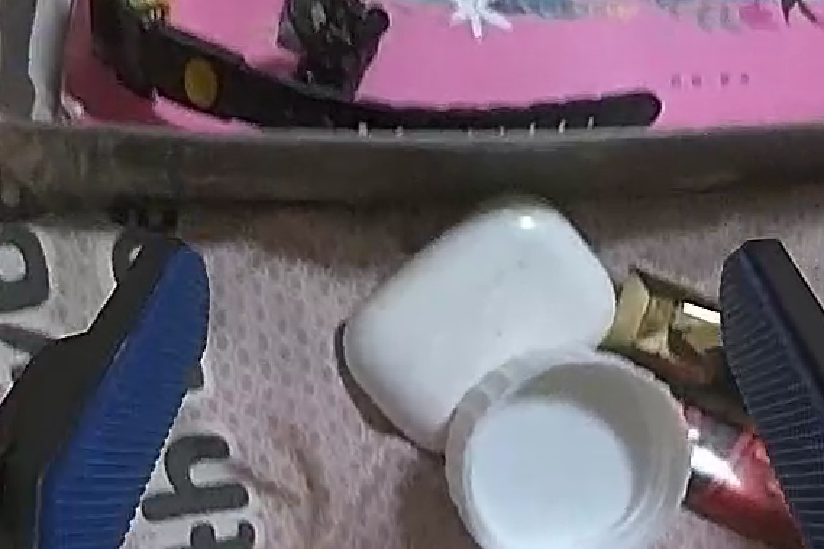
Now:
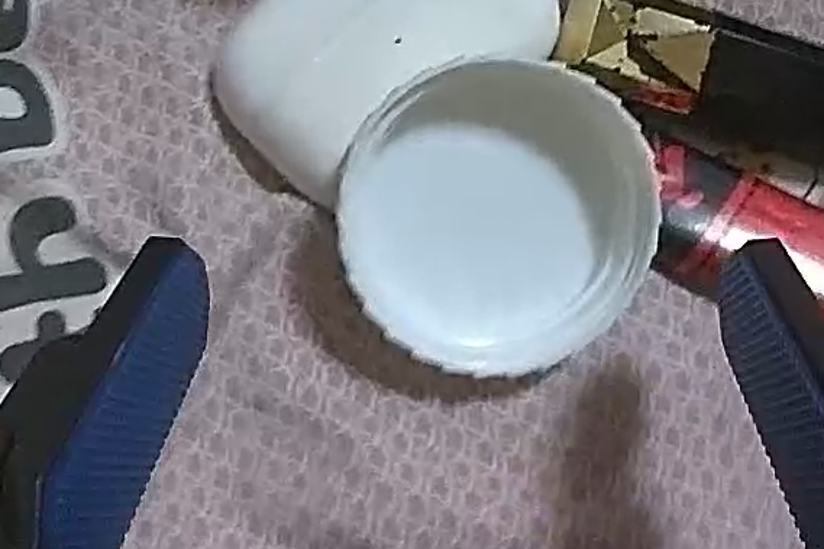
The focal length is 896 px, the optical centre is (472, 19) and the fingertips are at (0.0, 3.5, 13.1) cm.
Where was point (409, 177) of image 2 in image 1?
[503, 437]
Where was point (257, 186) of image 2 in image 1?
[372, 430]
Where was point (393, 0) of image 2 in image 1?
[495, 302]
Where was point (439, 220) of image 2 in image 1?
[523, 467]
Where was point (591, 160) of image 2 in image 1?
[639, 427]
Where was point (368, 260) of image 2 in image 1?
[466, 494]
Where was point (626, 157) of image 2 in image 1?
[666, 426]
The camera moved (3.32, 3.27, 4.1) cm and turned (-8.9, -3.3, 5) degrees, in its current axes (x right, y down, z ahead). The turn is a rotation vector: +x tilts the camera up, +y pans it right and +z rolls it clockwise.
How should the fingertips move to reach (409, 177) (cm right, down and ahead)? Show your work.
Match in image 1: (503, 437)
Lens distortion: significant, but it mostly cancels in the depth
Corrected for the turn = (503, 437) rotated by (8.9, 3.3, -5) degrees = (580, 273)
Shift in x = 580 - 409 = 171 px
Pixels from centre = 580 - 472 = 108 px
Depth = (focal length × move right - pixels from centre × move ahead) / shift = (896 × 3.32 - 108 × 4.1) / 171 = (2974.72 - 442.8) / 171 = 2531.92 / 171 = 14.8 cm
Right of the camera = (x - centre x) × depth / focal length = (409 - 472) × 14.8 / 896 = -1.0 cm
Down from the camera = (y - centre y) × depth / focal length = (177 - 19) × 14.8 / 896 = 2.6 cm
Offset = (right, down, depth) - fingertips = (-1.0, 2.6, 14.8) - (0.0, 3.5, 13.1) = (-1.0, -0.9, 1.7) cm
Between the fingers? no
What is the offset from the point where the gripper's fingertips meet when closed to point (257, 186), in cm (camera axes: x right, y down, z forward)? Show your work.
Match in image 1: (372, 430)
Lens distortion: significant, but it mostly cancels in the depth
Corrected for the turn = (372, 430) rotated by (8.9, 3.3, -5) degrees = (456, 275)
Shift in x = 456 - 257 = 199 px
Pixels from centre = 456 - 472 = -16 px
Depth = (focal length × move right - pixels from centre × move ahead) / shift = (896 × 3.32 - (-16) × 4.1) / 199 = (2974.72 - (-65.6)) / 199 = 3040.32 / 199 = 15.3 cm
Right of the camera = (x - centre x) × depth / focal length = (257 - 472) × 15.3 / 896 = -3.7 cm
Down from the camera = (y - centre y) × depth / focal length = (186 - 19) × 15.3 / 896 = 2.9 cm
Offset = (right, down, depth) - fingertips = (-3.7, 2.9, 15.3) - (0.0, 3.5, 13.1) = (-3.7, -0.6, 2.2) cm
Between the fingers? no
